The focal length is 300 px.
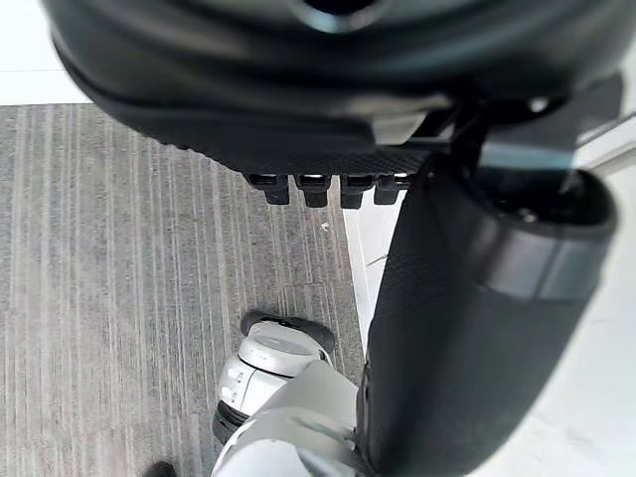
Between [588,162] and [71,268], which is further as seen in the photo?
[71,268]

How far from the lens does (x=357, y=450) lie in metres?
0.105

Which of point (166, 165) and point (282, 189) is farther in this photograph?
point (166, 165)

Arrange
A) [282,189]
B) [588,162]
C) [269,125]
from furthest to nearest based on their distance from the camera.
1. [588,162]
2. [282,189]
3. [269,125]

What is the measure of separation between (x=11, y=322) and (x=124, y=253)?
22.2cm

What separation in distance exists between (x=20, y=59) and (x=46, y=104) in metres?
0.159

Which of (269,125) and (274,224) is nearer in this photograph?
(269,125)

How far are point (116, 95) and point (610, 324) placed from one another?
234mm

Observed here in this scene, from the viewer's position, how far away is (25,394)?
0.505m

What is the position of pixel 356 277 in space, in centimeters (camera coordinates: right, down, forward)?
(5.5, 5.4, 64.5)

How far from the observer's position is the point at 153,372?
0.547 metres

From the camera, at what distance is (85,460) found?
50.2 cm

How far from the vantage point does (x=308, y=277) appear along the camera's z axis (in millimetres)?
634

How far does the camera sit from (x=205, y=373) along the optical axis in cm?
56.1

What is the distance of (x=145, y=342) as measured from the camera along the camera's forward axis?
1.819 feet

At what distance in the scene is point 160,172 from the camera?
624 mm

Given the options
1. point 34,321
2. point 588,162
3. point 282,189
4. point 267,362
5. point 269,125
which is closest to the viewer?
point 269,125

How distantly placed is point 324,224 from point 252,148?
603mm

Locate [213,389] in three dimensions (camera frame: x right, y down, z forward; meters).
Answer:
(-0.223, 0.258, 0.559)

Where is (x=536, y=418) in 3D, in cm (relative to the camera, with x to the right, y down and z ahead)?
(15.4, 12.5, 22.0)

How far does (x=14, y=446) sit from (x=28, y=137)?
0.585m

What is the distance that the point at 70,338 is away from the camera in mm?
534

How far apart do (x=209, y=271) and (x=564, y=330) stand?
624mm
